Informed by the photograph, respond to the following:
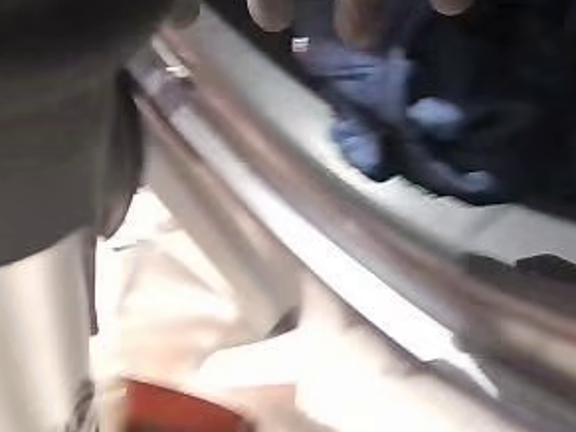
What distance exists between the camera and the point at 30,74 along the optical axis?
0.196 feet

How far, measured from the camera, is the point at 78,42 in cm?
6.1

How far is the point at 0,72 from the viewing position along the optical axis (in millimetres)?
58

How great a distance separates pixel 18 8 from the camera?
56 millimetres

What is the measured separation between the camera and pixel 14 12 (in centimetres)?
5.6

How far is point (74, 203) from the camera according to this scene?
0.076 metres

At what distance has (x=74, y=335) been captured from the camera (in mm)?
92
